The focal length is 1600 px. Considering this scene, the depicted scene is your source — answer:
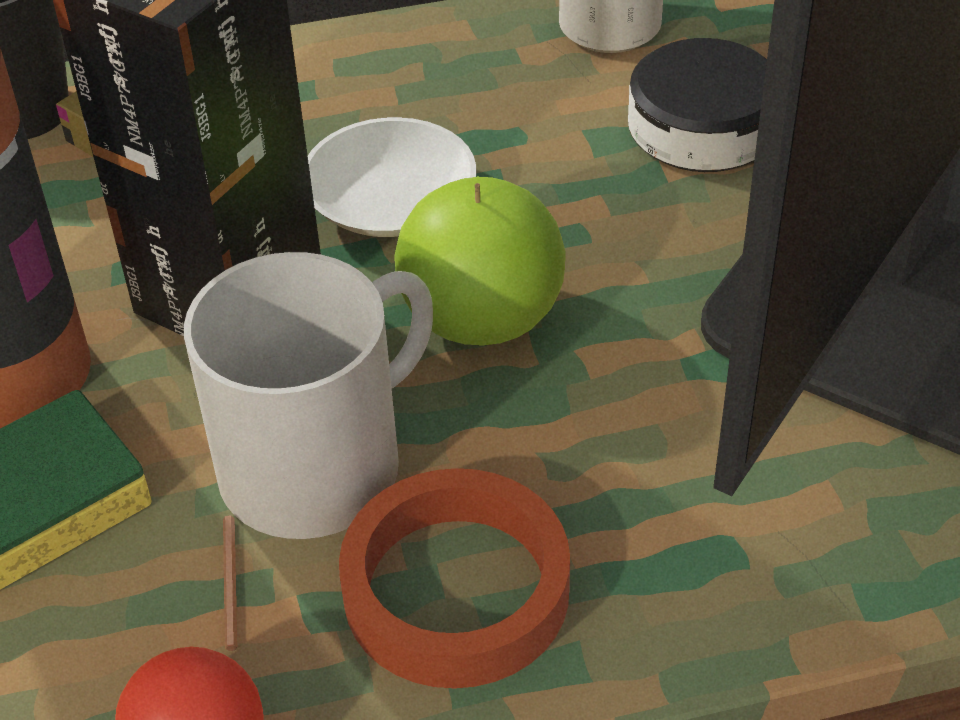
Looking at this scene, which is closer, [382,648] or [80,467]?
[382,648]

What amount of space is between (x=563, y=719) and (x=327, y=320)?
0.687 feet

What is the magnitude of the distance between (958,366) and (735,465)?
211 millimetres

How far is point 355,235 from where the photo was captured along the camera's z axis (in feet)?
2.801

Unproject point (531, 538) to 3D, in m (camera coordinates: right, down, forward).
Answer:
(0.022, 0.078, 0.697)

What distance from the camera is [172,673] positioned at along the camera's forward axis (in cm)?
60.2

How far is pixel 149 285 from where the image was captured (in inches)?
31.10

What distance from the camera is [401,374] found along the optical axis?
0.748m

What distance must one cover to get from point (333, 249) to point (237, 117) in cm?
15.2

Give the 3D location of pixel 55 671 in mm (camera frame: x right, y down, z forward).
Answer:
(-178, 131, 670)

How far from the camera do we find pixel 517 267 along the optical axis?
74.3 cm

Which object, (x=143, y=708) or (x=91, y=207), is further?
(x=91, y=207)

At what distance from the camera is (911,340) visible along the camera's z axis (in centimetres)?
77.5

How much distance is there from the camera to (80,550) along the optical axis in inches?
28.09

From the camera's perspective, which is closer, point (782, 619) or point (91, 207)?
point (782, 619)

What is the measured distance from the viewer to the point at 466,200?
754 mm

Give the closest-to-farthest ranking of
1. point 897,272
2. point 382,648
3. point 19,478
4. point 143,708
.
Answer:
point 143,708 → point 382,648 → point 19,478 → point 897,272

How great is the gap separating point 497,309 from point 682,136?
18.1cm

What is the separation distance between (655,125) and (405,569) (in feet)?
1.001

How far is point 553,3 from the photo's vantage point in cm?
99.9

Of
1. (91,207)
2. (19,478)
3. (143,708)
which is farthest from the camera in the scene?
(91,207)

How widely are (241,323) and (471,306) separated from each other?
10.8 cm

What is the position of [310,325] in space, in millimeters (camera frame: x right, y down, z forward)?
(-78, -16, 732)
